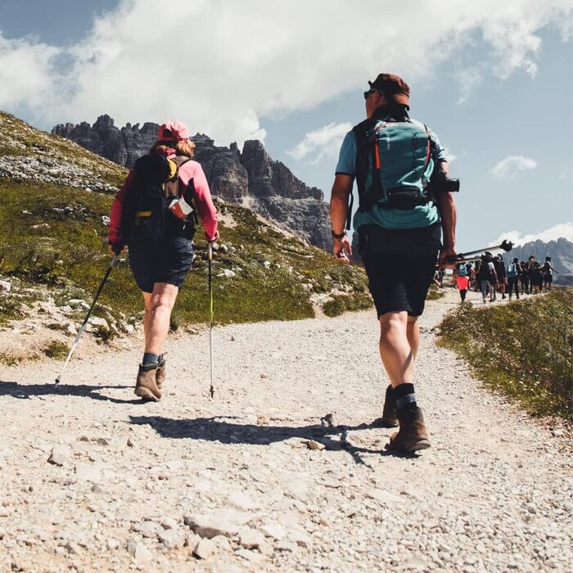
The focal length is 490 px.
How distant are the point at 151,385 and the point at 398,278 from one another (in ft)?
10.4

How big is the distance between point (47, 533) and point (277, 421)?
10.0 ft

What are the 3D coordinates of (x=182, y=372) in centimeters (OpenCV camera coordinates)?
(-176, 144, 821)

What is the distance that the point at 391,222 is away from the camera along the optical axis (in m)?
4.54

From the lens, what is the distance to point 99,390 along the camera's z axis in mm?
6344

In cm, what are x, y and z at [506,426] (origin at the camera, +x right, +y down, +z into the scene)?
(259, 165, 572)

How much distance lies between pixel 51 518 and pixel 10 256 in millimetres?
13859

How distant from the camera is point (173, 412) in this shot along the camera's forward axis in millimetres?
5355

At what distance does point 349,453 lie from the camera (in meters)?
4.42

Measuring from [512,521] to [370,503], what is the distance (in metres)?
0.94

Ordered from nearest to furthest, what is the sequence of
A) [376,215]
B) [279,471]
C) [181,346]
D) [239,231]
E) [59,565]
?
[59,565] → [279,471] → [376,215] → [181,346] → [239,231]

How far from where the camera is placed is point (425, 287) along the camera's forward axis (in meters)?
4.78

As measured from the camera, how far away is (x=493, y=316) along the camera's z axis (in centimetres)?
1620

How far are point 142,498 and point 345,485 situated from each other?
1.47 meters

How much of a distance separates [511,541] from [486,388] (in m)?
4.92

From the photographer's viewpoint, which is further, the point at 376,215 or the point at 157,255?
the point at 157,255

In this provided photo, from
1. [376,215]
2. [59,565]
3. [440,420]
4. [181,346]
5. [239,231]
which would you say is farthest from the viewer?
[239,231]

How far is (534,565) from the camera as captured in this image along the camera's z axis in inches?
109

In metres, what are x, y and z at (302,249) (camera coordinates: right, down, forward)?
(1.47, -3.43, 44.75)

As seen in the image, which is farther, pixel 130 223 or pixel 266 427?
pixel 130 223

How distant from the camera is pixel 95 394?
606cm

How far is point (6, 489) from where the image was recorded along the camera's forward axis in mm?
3082

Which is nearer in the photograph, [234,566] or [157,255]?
[234,566]
